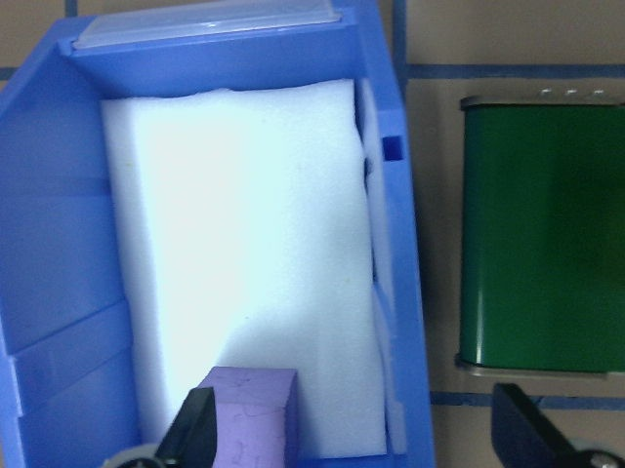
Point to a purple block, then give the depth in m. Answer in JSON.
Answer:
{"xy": [250, 415], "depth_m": 0.249}

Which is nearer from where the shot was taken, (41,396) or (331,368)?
(41,396)

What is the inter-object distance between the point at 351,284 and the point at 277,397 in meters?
0.085

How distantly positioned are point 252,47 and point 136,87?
0.085 meters

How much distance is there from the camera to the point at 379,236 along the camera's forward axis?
0.241 metres

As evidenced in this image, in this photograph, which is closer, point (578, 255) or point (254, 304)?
point (578, 255)

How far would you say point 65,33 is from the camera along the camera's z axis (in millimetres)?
269

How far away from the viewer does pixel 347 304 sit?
0.301 meters

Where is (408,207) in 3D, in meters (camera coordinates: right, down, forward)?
(0.039, -0.011, 0.189)

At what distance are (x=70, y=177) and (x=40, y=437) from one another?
0.466ft

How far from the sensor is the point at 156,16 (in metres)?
0.273

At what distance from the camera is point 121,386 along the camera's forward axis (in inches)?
11.74

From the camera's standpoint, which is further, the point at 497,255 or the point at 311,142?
the point at 311,142

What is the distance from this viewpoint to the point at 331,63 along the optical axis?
282 millimetres

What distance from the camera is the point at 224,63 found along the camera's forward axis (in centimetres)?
27.8

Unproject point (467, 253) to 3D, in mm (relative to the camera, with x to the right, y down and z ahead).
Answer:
(88, 11, 263)

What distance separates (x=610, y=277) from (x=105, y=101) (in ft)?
1.077

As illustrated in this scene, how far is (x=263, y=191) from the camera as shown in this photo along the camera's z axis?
0.982 ft
